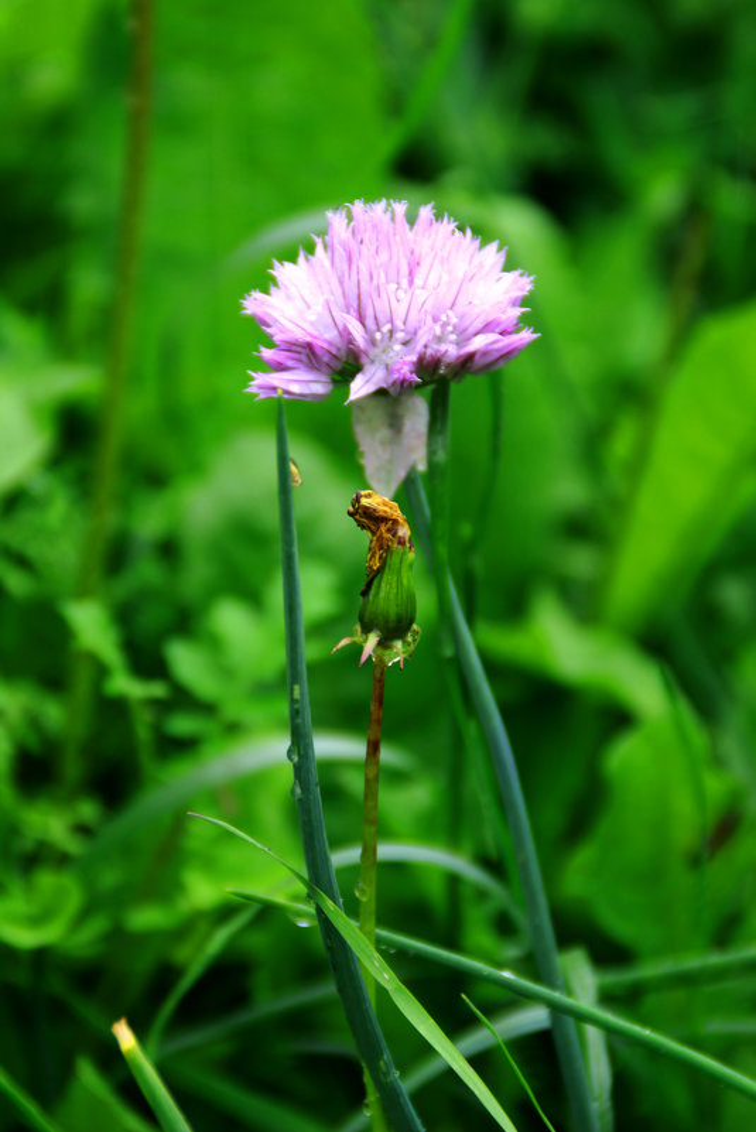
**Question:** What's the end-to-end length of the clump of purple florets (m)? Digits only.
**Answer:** 0.030

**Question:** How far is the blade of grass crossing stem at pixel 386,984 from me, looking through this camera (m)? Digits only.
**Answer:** 0.174

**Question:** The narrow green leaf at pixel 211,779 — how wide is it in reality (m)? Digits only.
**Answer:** 0.004

